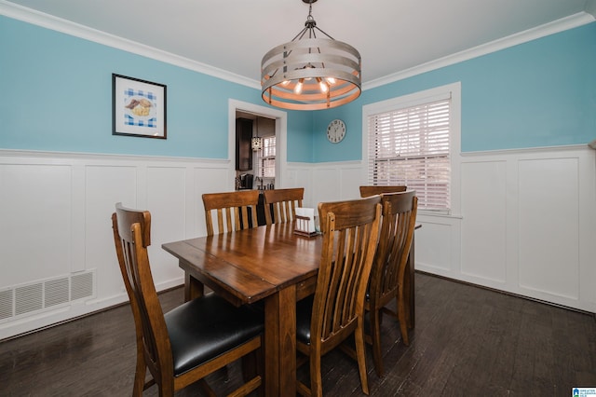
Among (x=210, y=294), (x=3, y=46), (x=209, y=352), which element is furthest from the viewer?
(x=3, y=46)

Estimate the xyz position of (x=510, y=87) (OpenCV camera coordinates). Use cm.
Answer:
(212, -111, 260)

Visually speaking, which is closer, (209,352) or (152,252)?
(209,352)

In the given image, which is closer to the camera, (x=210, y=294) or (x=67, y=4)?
(x=210, y=294)

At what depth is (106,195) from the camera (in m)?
2.46

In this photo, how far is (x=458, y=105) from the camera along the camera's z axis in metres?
2.93

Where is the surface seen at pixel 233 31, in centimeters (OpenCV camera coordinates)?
(-61, -157, 244)

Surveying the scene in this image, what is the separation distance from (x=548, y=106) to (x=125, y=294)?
4.40 metres

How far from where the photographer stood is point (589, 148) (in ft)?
7.34

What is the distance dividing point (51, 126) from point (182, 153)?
1.09m

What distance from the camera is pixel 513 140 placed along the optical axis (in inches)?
103

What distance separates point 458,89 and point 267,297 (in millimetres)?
3108

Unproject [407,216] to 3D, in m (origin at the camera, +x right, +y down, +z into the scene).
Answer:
(0.71, 0.12, 1.68)

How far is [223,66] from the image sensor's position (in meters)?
3.16

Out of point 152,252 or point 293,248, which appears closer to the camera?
point 293,248

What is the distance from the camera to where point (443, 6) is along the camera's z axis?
209 centimetres

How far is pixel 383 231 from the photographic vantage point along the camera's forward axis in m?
1.45

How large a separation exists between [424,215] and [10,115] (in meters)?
4.08

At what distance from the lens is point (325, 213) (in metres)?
1.04

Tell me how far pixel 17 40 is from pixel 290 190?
2.48 meters

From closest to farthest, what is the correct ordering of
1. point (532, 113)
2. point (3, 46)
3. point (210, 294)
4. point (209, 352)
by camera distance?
point (209, 352)
point (210, 294)
point (3, 46)
point (532, 113)

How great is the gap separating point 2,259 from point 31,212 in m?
0.39

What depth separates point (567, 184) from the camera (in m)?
2.36
